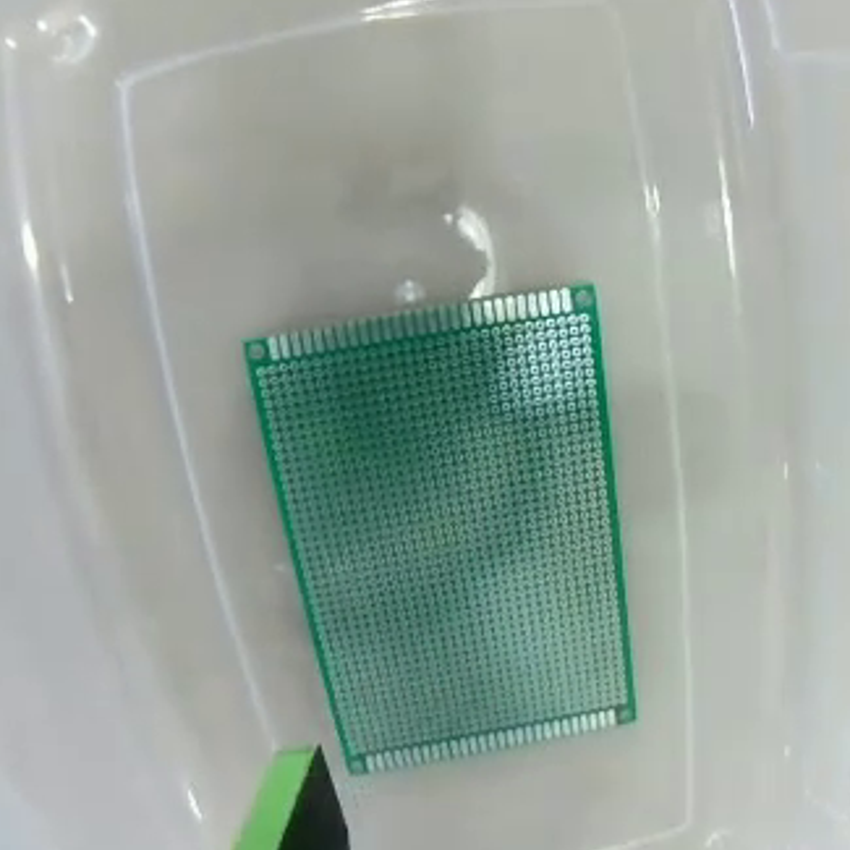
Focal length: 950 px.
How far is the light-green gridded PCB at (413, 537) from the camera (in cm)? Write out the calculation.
Physical span ≈ 8.1 cm
Opposite edges: (291, 560), (616, 501)
Apparent span = √((616 − 291)² + (560 − 501)²) = 330 px
Depth = focal length × physical span ÷ apparent span = 950 × 8.1 ÷ 330 = 23.3 cm
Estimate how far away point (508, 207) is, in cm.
20.7
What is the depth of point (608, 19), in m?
0.195
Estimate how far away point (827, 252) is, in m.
0.207
